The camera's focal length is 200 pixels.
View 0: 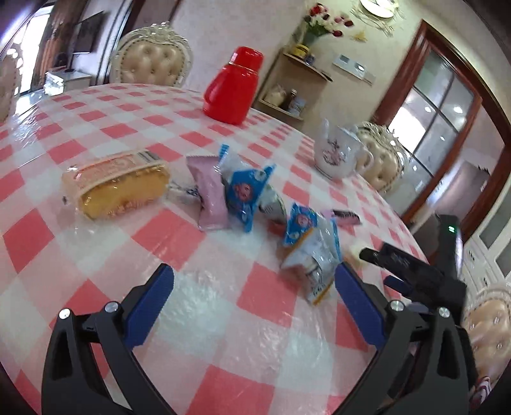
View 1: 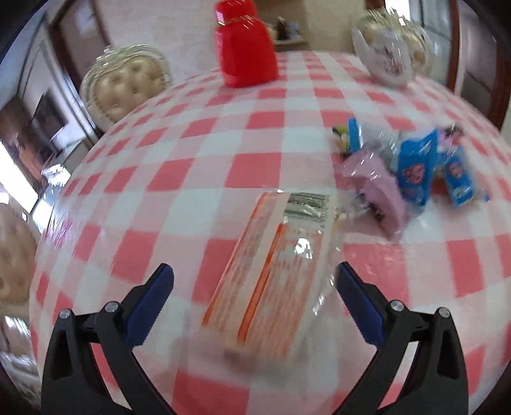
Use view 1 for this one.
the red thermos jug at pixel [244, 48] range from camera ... 12.5 inches.
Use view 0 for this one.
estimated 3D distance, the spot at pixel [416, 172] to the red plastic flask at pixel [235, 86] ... 65.0 inches.
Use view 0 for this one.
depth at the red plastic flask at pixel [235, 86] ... 17.7 inches.
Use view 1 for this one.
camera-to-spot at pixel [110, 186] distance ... 9.4 inches.
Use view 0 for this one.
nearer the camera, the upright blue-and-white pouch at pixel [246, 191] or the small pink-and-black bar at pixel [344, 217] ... The upright blue-and-white pouch.
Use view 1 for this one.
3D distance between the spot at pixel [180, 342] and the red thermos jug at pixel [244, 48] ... 19.1 inches.
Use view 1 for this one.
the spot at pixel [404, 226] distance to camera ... 5.1 inches.
